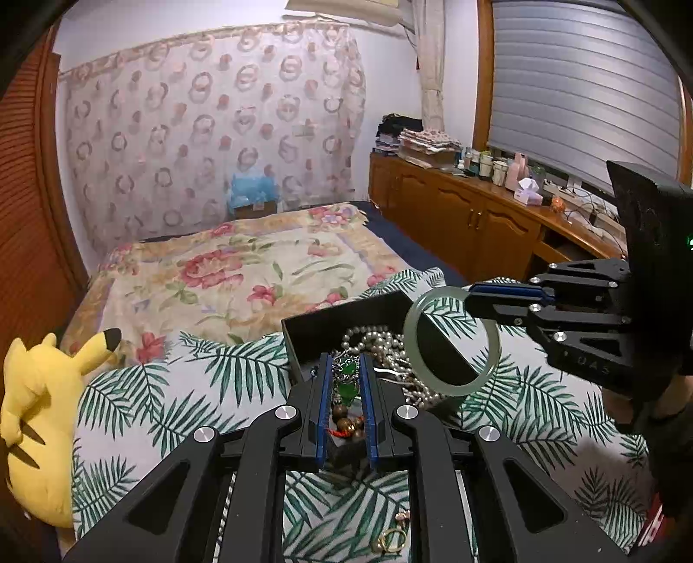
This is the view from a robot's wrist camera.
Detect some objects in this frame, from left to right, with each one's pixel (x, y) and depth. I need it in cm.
1. floral bedspread: [234, 282], 85.4 cm
2. blue plastic bag: [244, 191], 171.0 cm
3. black box: [307, 335], 25.1 cm
4. pearl necklace: [387, 349], 25.5 cm
5. folded clothes stack: [426, 148], 144.0 cm
6. pink bottle: [517, 169], 113.8 cm
7. white tissue box: [526, 197], 103.1 cm

